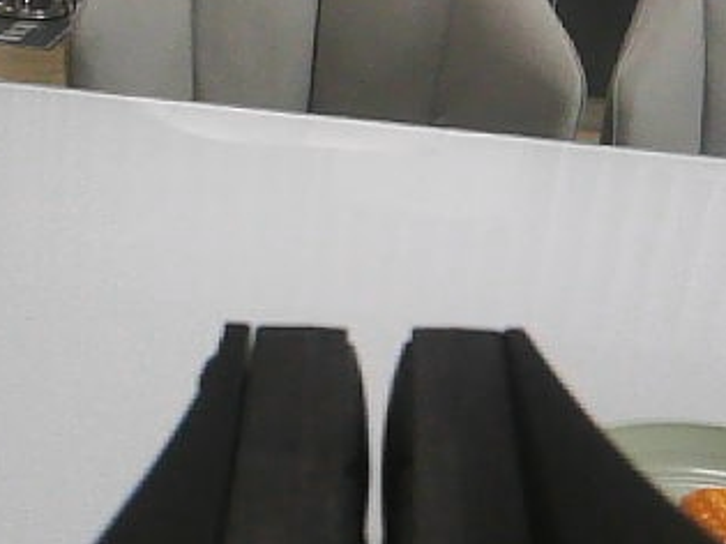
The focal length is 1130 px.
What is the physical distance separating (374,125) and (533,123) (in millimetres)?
266

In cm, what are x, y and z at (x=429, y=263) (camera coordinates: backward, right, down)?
(-65.4, 3.9, -0.5)

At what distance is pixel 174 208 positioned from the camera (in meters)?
0.683

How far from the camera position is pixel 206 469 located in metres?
0.089

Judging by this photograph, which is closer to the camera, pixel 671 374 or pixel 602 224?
pixel 671 374

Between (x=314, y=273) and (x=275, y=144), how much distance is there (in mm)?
211

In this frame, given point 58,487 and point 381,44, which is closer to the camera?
point 58,487

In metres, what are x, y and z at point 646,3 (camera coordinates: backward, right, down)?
(-1.148, 0.295, -0.278)

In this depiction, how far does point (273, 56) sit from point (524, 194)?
456mm

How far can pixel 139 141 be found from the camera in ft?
2.565

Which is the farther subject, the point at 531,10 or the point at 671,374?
the point at 531,10

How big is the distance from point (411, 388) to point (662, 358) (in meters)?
0.502

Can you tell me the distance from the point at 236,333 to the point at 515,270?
556mm

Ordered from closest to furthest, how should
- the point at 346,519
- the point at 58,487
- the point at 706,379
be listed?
1. the point at 346,519
2. the point at 58,487
3. the point at 706,379

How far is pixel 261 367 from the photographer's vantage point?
0.103m

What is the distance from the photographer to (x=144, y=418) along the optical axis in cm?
48.1

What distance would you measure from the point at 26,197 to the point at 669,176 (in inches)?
18.37

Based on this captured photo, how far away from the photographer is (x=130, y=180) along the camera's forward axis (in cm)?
71.6

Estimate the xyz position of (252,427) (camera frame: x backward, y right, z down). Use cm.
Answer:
(-9.5, -0.9, 1.3)

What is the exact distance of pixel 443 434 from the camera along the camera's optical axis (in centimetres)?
9.7

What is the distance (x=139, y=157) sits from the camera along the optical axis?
75.5 centimetres

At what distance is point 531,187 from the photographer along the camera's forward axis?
0.789 m

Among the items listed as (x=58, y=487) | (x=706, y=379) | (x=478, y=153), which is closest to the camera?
(x=58, y=487)
